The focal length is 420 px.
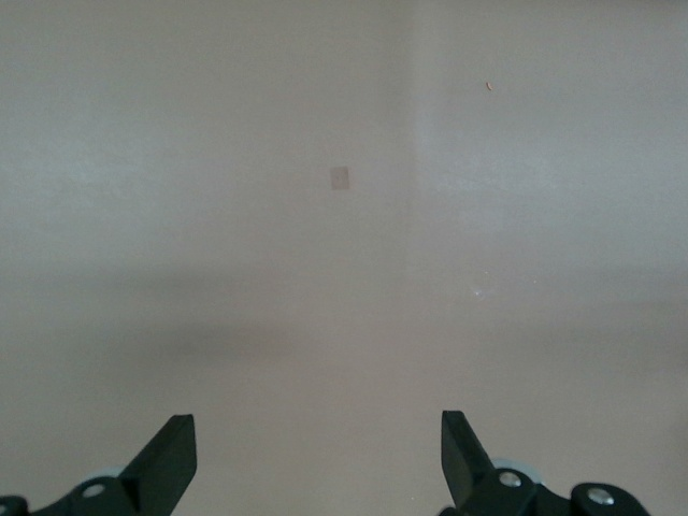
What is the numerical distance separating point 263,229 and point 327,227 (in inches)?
3.35

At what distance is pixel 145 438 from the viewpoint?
23.23 inches

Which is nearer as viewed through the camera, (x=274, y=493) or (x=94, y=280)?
(x=94, y=280)

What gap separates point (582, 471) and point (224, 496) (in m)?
0.529

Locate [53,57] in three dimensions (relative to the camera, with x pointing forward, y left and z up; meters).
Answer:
(0.527, 0.375, 0.262)

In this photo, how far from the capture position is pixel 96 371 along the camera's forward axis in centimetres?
57.7

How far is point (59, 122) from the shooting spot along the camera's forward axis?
537 mm

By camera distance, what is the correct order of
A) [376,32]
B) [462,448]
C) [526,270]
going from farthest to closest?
[526,270] → [376,32] → [462,448]

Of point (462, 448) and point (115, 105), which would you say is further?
point (115, 105)

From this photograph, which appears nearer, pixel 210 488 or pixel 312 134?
pixel 312 134

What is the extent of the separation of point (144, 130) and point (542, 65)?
529 millimetres

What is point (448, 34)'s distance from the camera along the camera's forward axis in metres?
0.536

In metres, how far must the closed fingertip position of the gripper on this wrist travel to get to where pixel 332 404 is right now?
0.449

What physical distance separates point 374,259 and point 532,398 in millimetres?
306

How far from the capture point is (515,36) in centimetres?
53.8

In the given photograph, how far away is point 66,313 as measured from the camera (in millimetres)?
566

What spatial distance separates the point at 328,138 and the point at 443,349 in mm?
330

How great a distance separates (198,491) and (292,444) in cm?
15.7

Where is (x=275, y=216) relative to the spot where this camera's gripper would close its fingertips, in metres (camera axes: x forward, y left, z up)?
(0.394, 0.085, 0.124)

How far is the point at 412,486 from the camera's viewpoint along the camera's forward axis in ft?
1.998

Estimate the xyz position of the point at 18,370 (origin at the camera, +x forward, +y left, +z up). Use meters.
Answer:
(0.573, 0.456, -0.149)

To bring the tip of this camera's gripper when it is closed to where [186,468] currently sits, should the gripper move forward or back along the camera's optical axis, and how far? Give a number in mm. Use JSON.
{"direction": "back", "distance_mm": 20}

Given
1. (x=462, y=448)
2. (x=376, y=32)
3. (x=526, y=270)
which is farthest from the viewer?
(x=526, y=270)

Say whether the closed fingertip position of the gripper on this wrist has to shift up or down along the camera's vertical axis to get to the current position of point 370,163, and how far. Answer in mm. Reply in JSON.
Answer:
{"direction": "up", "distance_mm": 193}

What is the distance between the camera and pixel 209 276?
566 mm

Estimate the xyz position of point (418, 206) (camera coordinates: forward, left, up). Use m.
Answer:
(0.561, -0.096, 0.075)

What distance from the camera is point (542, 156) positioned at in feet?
1.827
